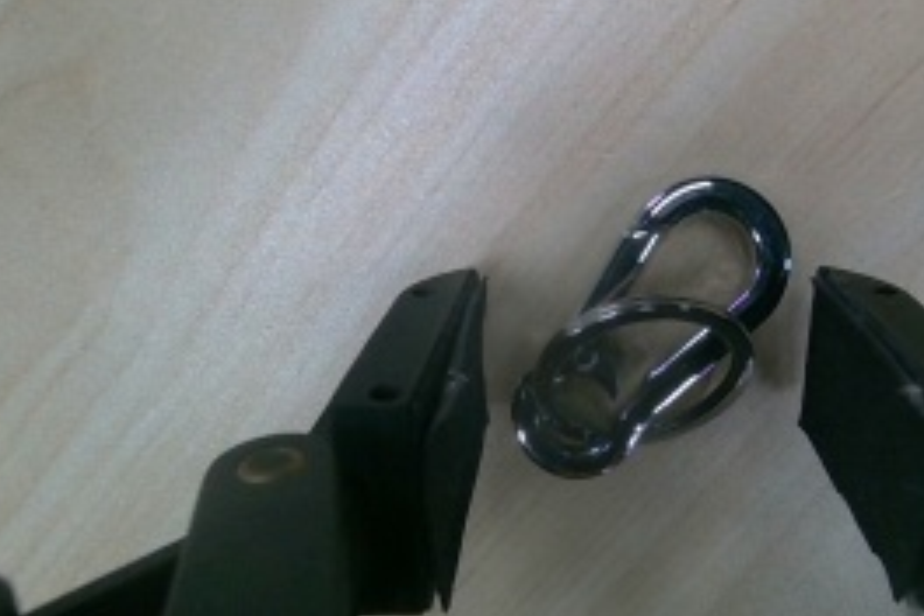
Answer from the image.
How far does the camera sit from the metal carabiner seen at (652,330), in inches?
about 3.8 inches
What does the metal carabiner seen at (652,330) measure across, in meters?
about 0.023 meters
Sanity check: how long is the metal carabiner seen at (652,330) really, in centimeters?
about 4.7 centimeters
